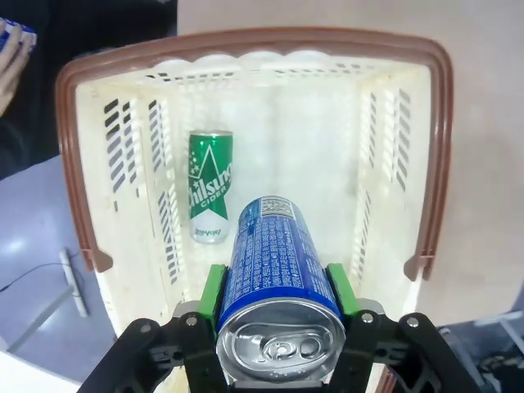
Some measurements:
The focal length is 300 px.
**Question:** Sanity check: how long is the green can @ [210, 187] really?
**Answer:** ~0.131 m

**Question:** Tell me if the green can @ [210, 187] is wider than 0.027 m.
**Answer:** yep

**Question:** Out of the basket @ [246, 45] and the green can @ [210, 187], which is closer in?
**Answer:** the basket

